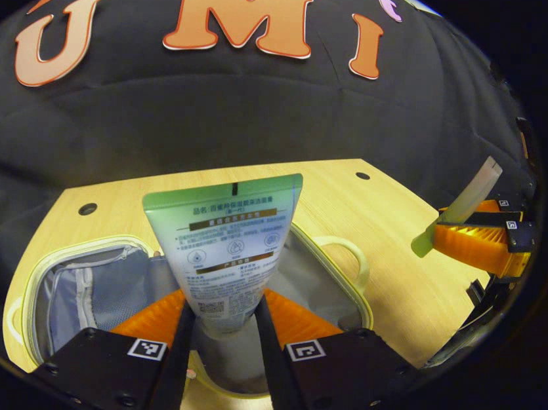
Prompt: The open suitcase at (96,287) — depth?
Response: 20.9 cm

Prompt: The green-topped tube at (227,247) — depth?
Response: 7.2 cm

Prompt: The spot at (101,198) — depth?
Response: 44.7 cm

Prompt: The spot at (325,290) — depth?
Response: 28.4 cm

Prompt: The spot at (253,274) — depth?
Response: 8.8 cm

